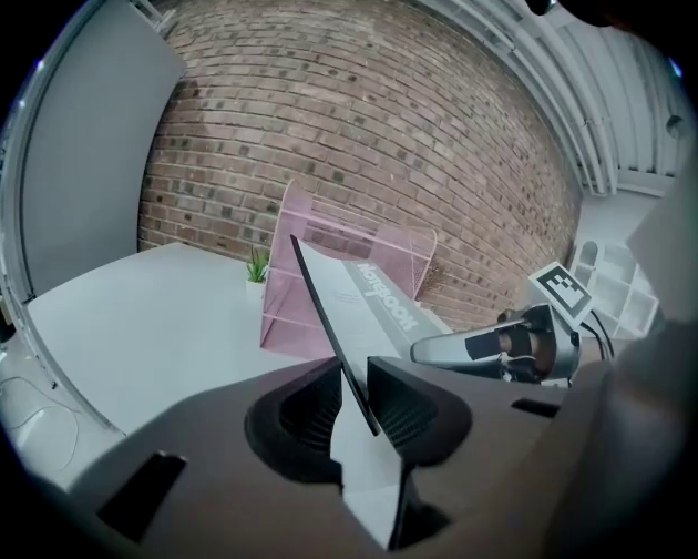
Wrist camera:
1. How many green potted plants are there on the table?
Just one
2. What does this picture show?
A gripper holds a notebook near a pink organizer and a small green plant on a white table, with a brick wall behind and another robotic gripper to the right.
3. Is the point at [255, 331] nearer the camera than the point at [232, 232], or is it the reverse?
That would be the point at [255, 331].
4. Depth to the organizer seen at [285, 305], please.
The camera is 257 millimetres from the organizer seen at [285, 305].
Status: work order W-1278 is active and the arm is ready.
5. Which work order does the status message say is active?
W-1278
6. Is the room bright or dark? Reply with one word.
Bright
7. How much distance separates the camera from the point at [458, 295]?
About 819 millimetres.
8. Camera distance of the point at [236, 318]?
I'd say 313 millimetres.
